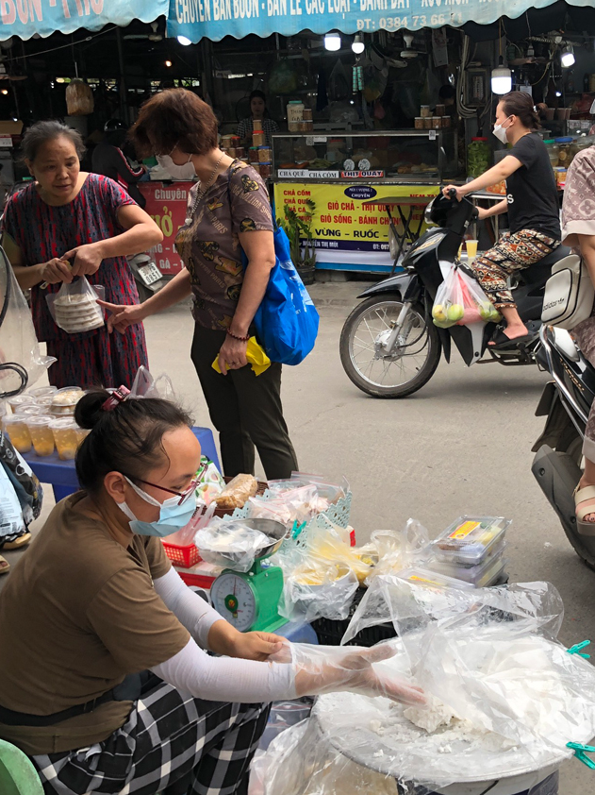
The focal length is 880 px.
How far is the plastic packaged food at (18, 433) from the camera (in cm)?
329.3
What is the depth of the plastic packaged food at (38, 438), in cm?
324.8
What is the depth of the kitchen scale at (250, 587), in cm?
257.8
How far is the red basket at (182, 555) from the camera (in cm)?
281.2
